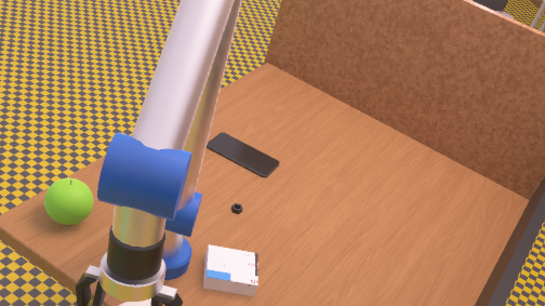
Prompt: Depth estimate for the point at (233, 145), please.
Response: Approx. 148.6 centimetres

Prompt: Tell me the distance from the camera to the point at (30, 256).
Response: Approx. 111.8 centimetres

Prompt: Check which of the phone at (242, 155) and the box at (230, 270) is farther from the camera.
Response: The phone

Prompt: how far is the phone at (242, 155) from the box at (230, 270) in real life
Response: Approx. 37.1 centimetres

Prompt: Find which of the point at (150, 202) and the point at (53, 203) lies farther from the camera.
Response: The point at (53, 203)

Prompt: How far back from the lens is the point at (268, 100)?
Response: Approx. 169.7 centimetres

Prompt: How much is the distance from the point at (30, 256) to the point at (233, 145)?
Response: Approx. 52.0 centimetres

